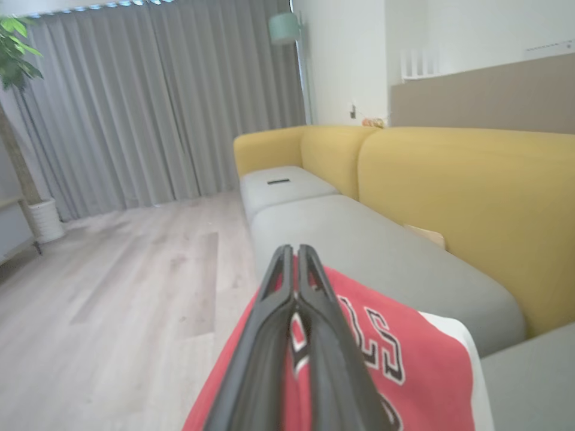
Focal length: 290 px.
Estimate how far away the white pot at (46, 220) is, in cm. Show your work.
Actual size ≈ 35.3 cm
Edges: (41, 203), (52, 240)
Size in the image = √((52 − 41)² + (240 − 203)²) = 39 px
Depth = focal length × actual size / size in the image = 290 × 35.3 / 39 = 262.5 cm
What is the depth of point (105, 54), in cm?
295.5
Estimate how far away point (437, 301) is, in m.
0.699
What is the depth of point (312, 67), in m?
2.969
